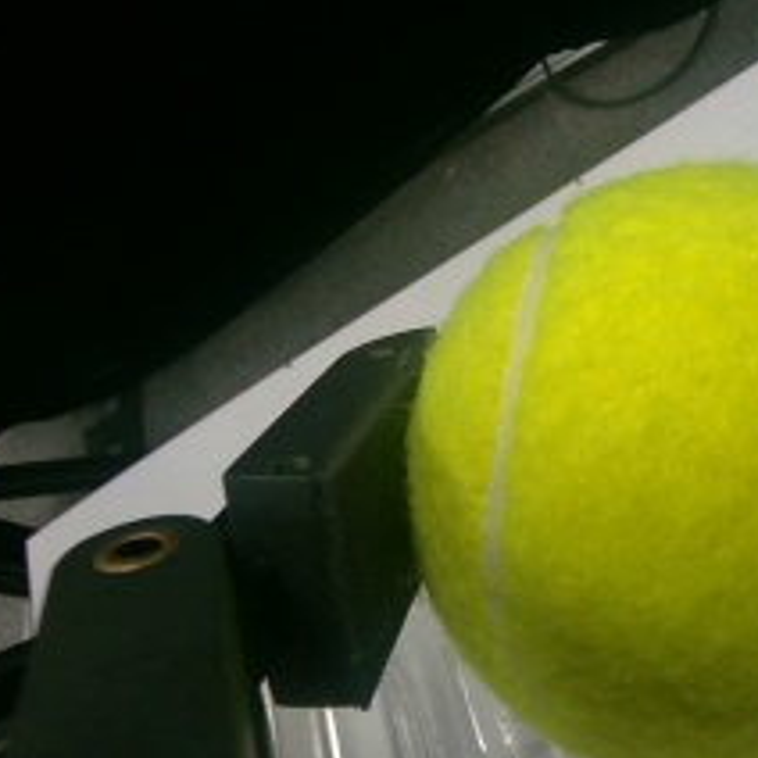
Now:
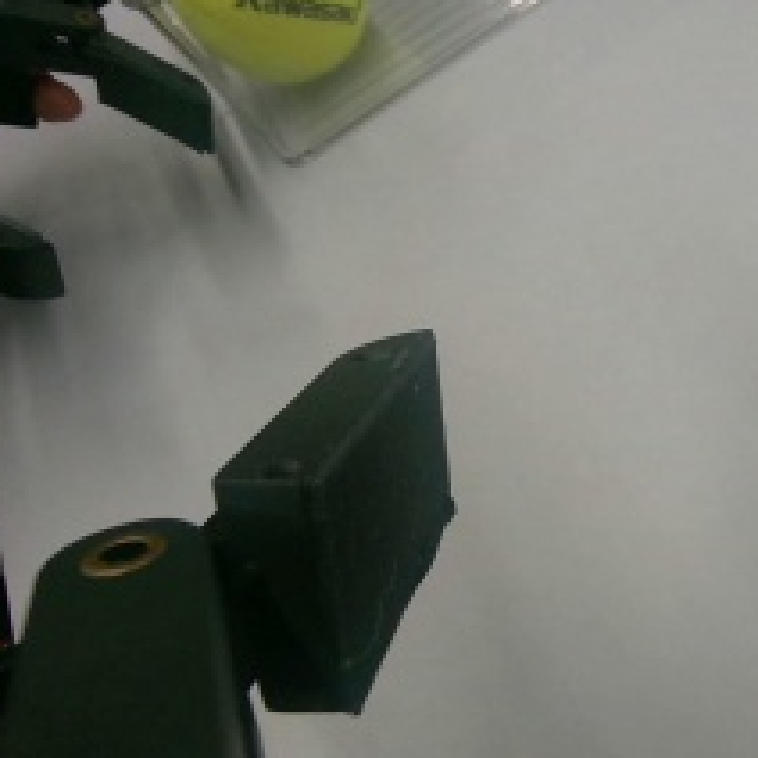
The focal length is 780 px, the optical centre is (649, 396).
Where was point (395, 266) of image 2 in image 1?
out of view
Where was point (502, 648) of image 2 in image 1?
out of view
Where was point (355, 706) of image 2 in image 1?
on the gripper
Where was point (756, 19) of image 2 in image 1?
out of view
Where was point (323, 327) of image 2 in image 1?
out of view
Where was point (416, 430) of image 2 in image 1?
on the gripper
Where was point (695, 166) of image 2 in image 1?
out of view
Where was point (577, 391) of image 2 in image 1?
out of view
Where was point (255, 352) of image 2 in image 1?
out of view
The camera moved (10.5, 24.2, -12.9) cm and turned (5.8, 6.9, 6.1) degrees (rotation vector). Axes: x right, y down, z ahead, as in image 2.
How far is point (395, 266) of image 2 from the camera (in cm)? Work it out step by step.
Same point in image 1: out of view, so can't triangulate
Estimated depth ~ 25.4 cm
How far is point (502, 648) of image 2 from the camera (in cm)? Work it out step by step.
Same point in image 1: out of view, so can't triangulate
Estimated depth ~ 18.3 cm
